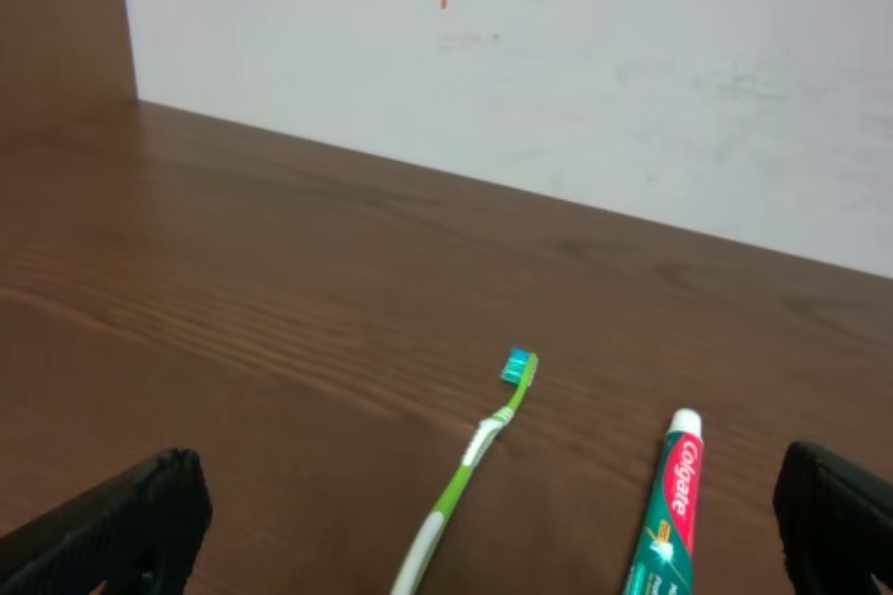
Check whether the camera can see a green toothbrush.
Yes.
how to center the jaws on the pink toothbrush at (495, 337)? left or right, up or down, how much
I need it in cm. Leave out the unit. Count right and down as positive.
Pink toothbrush not visible.
